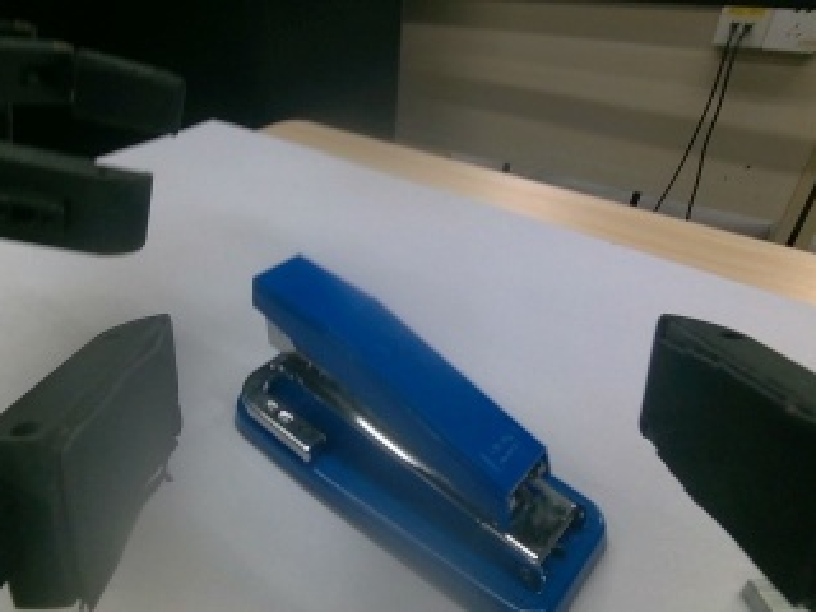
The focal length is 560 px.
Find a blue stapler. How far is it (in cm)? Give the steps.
Pixel: (360, 411)
Endpoints: (347, 517), (465, 379)
Apparent span = sqrt((465 - 347)**2 + (517 - 379)**2) = 182 px
Physical span ~ 5.9 cm
Distance = focal length * physical span / apparent span = 560 * 5.9 / 182 = 18.2 cm
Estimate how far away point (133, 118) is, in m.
0.220
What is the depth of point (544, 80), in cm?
132.1
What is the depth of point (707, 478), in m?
0.079
